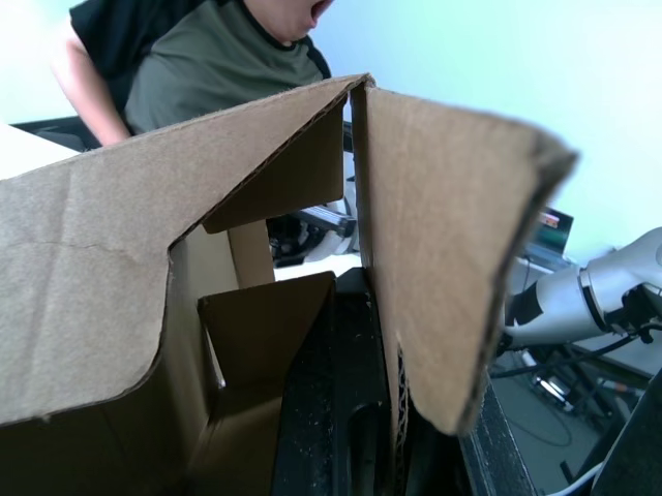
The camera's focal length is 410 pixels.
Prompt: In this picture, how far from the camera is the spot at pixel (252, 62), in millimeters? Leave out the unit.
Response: 876

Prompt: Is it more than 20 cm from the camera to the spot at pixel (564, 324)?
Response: yes

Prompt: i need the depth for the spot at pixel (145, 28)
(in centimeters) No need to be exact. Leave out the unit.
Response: 81

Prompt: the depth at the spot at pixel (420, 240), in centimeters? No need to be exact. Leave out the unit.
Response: 7

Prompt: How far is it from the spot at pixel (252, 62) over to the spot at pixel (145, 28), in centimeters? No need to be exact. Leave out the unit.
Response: 22

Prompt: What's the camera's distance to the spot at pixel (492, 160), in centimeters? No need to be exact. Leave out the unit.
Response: 5

